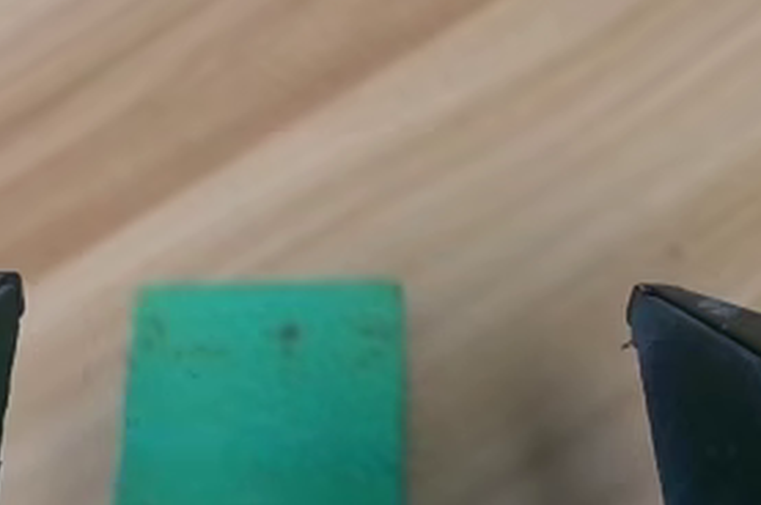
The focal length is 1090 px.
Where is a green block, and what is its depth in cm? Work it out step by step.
Location: (265, 426)
Edge pixels: (119, 444), (407, 444)
Size in the image = 407 − 119 = 288 px
True size ≈ 3.9 cm
Depth = focal length × true size ÷ size in the image = 1090 × 3.9 ÷ 288 = 14.8 cm
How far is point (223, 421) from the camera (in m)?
0.148
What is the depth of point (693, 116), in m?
0.204
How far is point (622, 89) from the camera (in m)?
0.210
